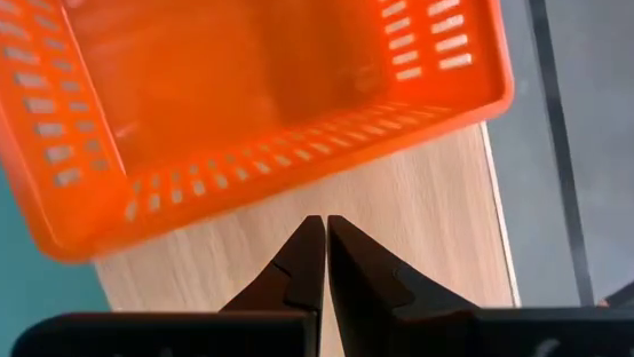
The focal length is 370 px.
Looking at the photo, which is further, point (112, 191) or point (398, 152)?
point (398, 152)

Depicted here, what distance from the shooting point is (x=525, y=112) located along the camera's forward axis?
1144 millimetres

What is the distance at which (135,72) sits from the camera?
15.0 cm

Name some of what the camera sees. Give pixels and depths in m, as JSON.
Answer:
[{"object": "bare board", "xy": [414, 232], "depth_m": 0.193}]

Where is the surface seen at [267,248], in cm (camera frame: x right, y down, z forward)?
(-2.2, 3.1, 16.8)

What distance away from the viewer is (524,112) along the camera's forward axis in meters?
1.14

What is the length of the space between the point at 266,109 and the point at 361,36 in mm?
58

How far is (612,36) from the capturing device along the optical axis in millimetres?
1236

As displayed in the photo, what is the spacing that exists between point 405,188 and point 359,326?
12.1 centimetres

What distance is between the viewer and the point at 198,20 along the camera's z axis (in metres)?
0.15

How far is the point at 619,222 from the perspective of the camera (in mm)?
1343

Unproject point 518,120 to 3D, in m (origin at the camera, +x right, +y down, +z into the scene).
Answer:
(0.596, -0.171, 1.138)

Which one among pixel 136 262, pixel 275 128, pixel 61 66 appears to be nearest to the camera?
pixel 61 66

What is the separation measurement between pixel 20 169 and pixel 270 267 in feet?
0.24

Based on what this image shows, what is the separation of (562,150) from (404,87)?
126.4 cm

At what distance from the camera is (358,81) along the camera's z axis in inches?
7.12

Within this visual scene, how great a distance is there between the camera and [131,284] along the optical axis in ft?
0.49

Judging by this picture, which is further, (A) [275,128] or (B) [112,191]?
(A) [275,128]
